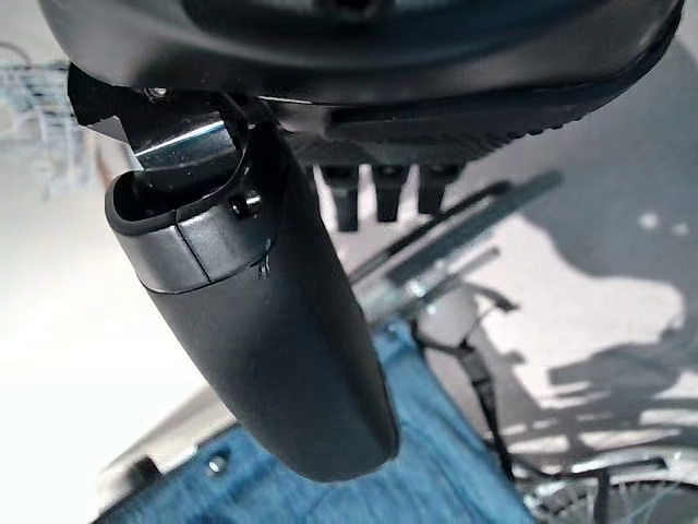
Operator: What's the distance from my viewpoint to the point at (350, 305)?
Robot: around 8.0 centimeters
Operator: What is the depth value of the point at (344, 128)?
Robot: around 6.2 centimeters
Operator: Say the depth of the point at (213, 283).
Robot: around 6.0 centimeters
Operator: What's the distance to the point at (386, 409) from the camera position?
Robot: around 9.4 centimeters
Operator: Depth of the point at (259, 278) from the viewer?
Robot: around 6.3 centimeters
Operator: How far is the point at (409, 98) from the point at (350, 305)?
Robot: around 4.6 centimeters
Operator: Estimate the distance that separates the point at (344, 128) and the point at (213, 283).
Robot: around 3.8 centimeters
